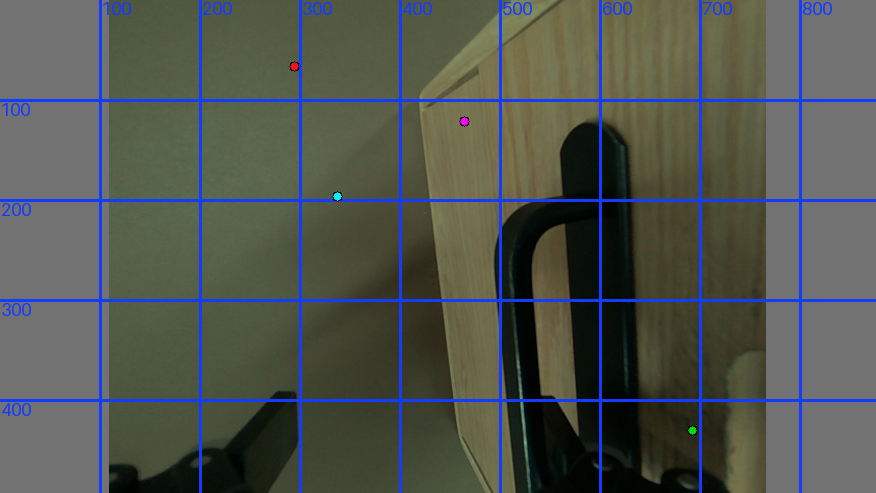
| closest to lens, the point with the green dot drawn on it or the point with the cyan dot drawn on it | The point with the green dot drawn on it |
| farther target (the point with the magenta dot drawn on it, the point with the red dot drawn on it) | The point with the red dot drawn on it |
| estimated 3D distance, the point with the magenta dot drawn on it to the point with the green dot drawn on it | 19 cm |
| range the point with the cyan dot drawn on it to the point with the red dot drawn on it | 10 cm |
